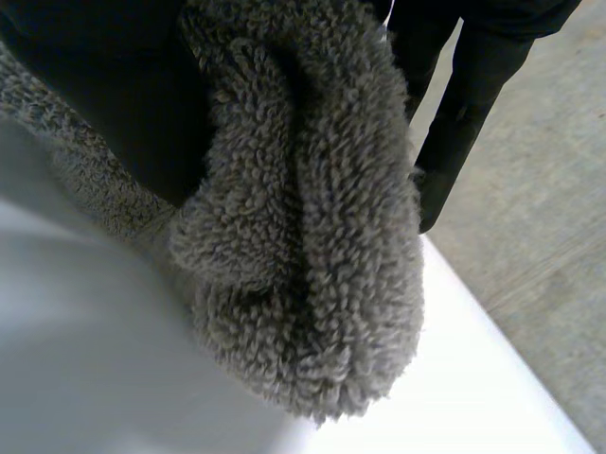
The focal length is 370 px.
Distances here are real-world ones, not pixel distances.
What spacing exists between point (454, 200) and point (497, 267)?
0.139 m

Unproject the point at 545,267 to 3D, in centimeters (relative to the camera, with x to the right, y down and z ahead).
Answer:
(37.4, 6.6, 56.2)

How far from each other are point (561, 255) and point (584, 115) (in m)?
0.225

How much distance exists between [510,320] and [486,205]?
7.55 inches

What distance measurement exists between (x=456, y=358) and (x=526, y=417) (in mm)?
107

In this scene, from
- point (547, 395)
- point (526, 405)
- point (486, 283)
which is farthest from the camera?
point (486, 283)

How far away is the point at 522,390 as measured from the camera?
1.323ft

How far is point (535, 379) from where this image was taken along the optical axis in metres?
0.514

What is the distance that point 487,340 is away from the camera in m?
0.449

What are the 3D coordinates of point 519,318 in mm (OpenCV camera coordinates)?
(337, 145, 567)

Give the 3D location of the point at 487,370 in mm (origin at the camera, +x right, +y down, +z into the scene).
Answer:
(179, 140, 354)

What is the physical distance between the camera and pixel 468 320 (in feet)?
1.459

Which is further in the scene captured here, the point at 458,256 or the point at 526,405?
the point at 458,256

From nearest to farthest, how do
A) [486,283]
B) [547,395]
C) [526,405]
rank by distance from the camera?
[526,405], [547,395], [486,283]

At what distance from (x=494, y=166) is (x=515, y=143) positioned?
0.164ft

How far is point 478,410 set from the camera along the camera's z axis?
0.868 ft

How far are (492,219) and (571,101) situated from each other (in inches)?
8.75

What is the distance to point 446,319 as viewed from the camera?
37.1 centimetres

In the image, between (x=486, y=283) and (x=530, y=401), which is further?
(x=486, y=283)

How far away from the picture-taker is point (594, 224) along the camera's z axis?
1.762 ft

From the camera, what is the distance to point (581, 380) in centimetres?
50.4

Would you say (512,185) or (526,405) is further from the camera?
(512,185)

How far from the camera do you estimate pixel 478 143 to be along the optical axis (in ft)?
2.203
